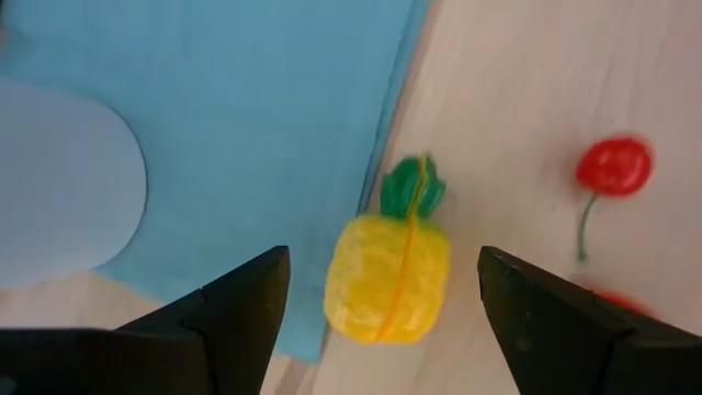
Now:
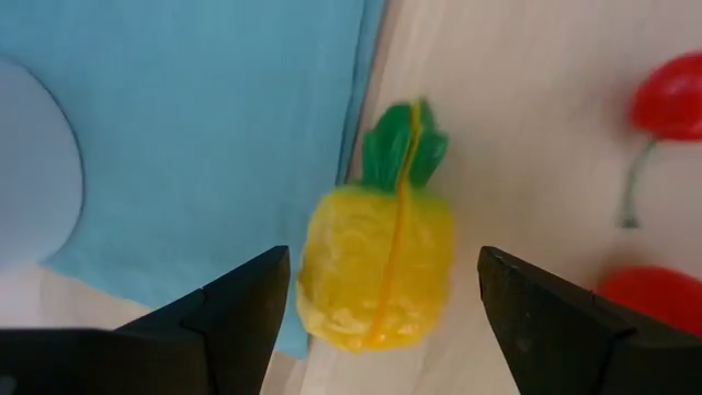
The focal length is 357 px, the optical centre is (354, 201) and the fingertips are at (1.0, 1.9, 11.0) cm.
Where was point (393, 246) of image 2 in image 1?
[404, 259]
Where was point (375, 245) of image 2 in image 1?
[390, 258]
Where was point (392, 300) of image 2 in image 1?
[402, 299]
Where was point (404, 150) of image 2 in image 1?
[413, 191]
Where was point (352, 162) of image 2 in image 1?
[370, 202]
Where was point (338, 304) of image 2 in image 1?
[360, 301]
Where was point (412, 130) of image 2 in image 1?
[420, 175]
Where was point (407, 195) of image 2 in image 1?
[415, 224]
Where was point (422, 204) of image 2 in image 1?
[426, 232]
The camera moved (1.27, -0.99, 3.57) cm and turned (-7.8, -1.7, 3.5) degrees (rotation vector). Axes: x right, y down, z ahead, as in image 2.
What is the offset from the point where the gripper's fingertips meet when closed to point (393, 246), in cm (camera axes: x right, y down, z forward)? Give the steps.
Same point in image 1: (404, 259)
Lens distortion: small
Corrected for the turn = (404, 259) rotated by (7.8, 1.7, -3.5) degrees = (416, 207)
Disparity in y = 207 − 246 = -39 px
Pixels from centre = 207 − 201 = 6 px
Depth = (focal length × move down − pixels from centre × move ahead) / disparity = (357 × (-0.99) − 6 × 3.57) / (-39) = (-353.43 − 21.42) / (-39) = -374.85 / (-39) = 9.6 cm
Right of the camera = (x − centre x) × depth / focal length = (393 − 354) × 9.6 / 357 = 1.0 cm
Down from the camera = (y − centre y) × depth / focal length = (246 − 201) × 9.6 / 357 = 1.2 cm
From the fingertips = (right, down, depth) − fingertips = (1.0, 1.2, 9.6) − (1.0, 1.9, 11.0) = (0.0, -0.7, -1.4) cm
Between the fingers? maybe
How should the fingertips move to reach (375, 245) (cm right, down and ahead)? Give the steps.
Same point in image 1: (390, 258)
Lens distortion: small
Corrected for the turn = (390, 258) rotated by (7.8, 1.7, -3.5) degrees = (402, 206)
Disparity in y = 206 − 245 = -39 px
Pixels from centre = 206 − 201 = 5 px
Depth = (focal length × move down − pixels from centre × move ahead) / disparity = (357 × (-0.99) − 5 × 3.57) / (-39) = (-353.43 − 17.85) / (-39) = -371.28 / (-39) = 9.5 cm
Right of the camera = (x − centre x) × depth / focal length = (375 − 354) × 9.5 / 357 = 0.6 cm
Down from the camera = (y − centre y) × depth / focal length = (245 − 201) × 9.5 / 357 = 1.2 cm
From the fingertips = (right, down, depth) − fingertips = (0.6, 1.2, 9.5) − (1.0, 1.9, 11.0) = (-0.4, -0.7, -1.5) cm
Between the fingers? maybe
